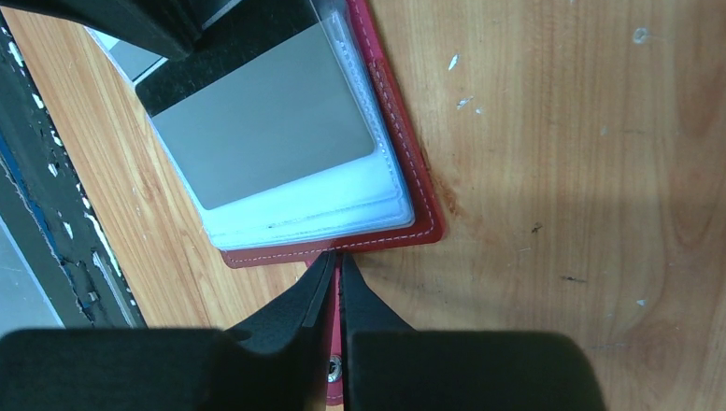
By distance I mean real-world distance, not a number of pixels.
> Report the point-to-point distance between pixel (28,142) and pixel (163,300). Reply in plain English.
Close to 12.1 centimetres.
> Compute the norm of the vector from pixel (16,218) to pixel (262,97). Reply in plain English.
About 25.9 centimetres.
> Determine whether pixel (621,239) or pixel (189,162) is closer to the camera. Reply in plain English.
Pixel (621,239), by the look of it.
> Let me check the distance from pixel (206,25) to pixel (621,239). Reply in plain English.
Estimated: 13.2 centimetres.
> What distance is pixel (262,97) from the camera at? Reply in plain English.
Estimated at 12.5 centimetres.
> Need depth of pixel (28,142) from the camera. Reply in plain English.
Its depth is about 22.5 centimetres.
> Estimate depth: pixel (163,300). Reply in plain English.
23.1 centimetres, roughly.
